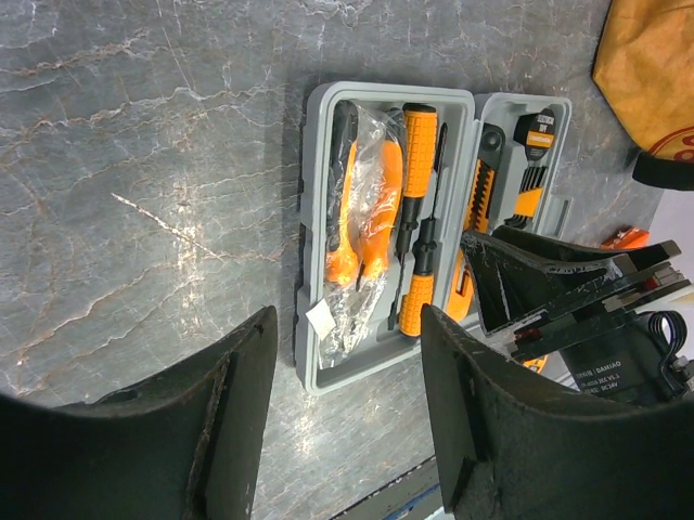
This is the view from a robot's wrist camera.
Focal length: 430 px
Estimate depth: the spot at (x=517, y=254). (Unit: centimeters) approximately 28.9 centimeters
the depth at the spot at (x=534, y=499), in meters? approximately 0.063 meters
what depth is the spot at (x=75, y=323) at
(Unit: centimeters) approximately 19.8 centimeters
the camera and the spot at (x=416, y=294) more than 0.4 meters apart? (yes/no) no
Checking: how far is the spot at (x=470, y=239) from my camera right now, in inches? approximately 12.5 inches
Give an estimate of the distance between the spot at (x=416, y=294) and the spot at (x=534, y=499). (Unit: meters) approximately 0.254 meters
